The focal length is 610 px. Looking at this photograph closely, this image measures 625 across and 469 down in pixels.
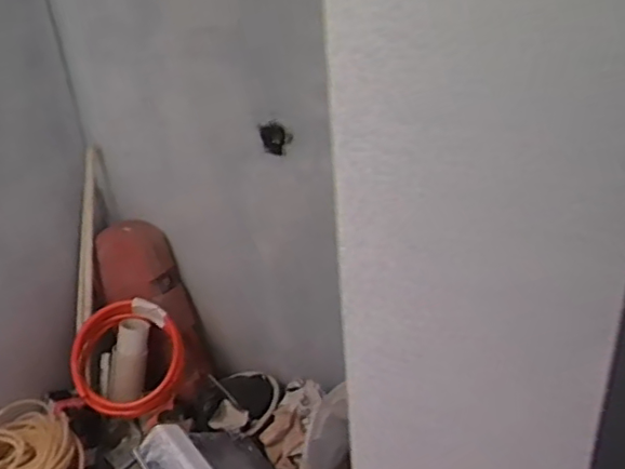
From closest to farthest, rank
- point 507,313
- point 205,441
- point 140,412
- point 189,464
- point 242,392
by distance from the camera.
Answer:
1. point 507,313
2. point 189,464
3. point 205,441
4. point 140,412
5. point 242,392

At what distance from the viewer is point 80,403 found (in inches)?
58.71

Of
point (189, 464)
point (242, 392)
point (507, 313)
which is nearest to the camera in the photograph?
point (507, 313)

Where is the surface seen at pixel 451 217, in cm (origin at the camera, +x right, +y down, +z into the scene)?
(6.3, -0.8, 28.1)

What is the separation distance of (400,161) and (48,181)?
4.651 ft

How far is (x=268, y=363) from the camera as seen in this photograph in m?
1.665

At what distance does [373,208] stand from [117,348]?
1.417 meters

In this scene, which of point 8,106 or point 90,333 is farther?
point 90,333

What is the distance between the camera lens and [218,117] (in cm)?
134.3

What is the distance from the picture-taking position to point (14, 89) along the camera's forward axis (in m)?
1.404

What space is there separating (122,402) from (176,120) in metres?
0.723

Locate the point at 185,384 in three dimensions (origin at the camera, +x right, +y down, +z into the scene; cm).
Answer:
(-34.6, 40.8, 167.4)

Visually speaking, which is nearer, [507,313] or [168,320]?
[507,313]

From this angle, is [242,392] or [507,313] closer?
[507,313]

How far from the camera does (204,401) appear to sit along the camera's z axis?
1.519 meters

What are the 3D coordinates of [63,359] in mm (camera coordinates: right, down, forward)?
(-641, 321, 1580)

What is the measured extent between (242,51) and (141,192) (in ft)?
1.822

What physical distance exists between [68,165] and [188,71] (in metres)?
0.455

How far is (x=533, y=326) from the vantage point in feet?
0.955

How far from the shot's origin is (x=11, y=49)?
4.540ft

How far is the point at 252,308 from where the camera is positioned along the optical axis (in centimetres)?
161.7

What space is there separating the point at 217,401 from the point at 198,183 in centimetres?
54.2

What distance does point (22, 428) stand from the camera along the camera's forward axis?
1.415 m
